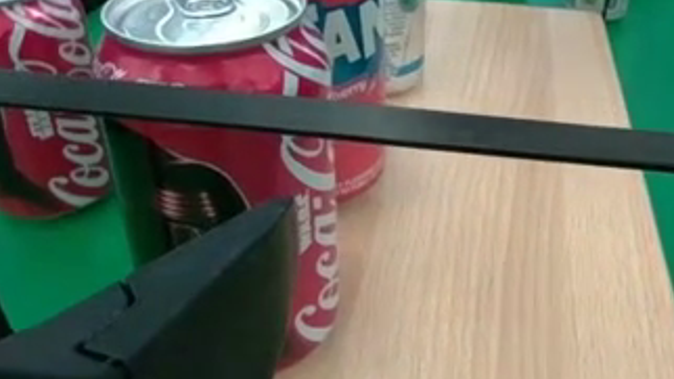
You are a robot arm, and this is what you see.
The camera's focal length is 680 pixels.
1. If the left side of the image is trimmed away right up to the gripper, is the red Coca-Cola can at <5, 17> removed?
yes
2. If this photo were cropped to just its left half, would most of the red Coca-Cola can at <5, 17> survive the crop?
yes
